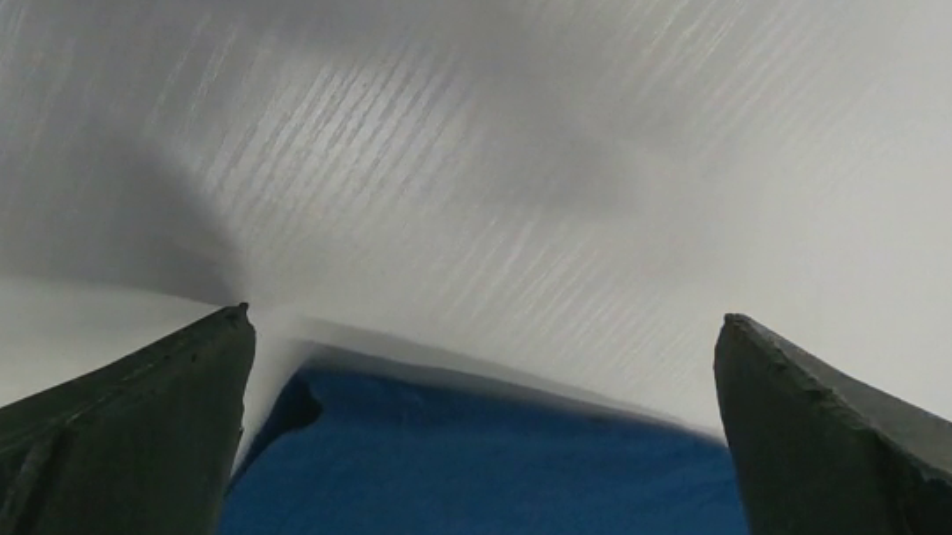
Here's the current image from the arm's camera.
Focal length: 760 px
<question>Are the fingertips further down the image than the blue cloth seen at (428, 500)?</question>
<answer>no</answer>
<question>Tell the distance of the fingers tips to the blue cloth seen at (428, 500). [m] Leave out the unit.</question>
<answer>0.091</answer>
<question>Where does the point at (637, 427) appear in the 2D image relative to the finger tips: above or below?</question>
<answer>below</answer>
